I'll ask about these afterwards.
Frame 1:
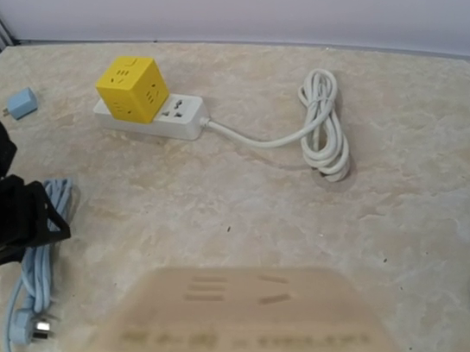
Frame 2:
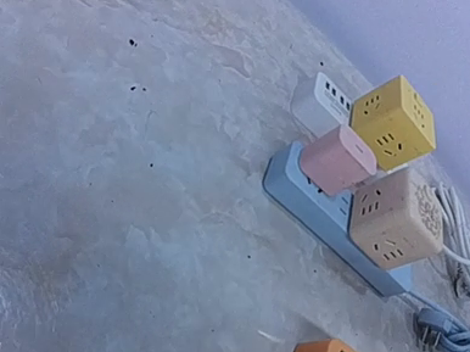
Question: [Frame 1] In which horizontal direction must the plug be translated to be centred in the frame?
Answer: right

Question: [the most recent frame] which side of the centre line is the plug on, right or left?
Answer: right

